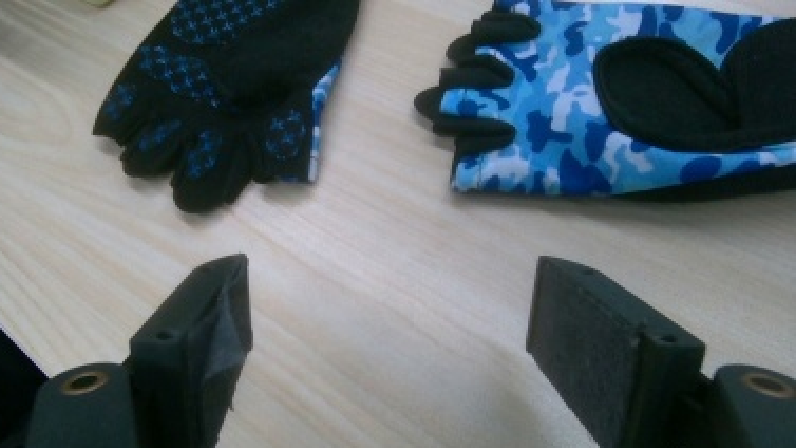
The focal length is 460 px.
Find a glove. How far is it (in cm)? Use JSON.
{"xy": [212, 106], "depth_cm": 17.4}
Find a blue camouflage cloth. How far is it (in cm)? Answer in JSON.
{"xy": [571, 157], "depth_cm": 14.3}
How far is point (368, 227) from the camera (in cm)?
14.6
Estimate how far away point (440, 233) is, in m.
0.142
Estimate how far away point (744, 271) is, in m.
0.124
